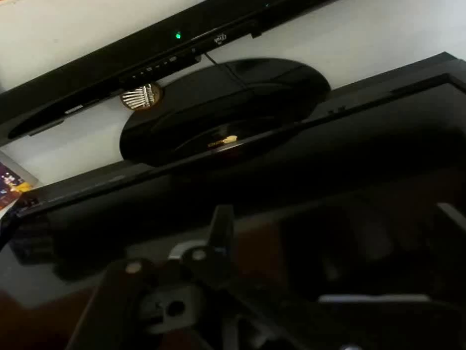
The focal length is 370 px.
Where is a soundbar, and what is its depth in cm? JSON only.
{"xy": [166, 47], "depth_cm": 53.1}
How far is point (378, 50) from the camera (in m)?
0.637
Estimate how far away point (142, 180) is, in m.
0.576
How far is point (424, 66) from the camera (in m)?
0.580
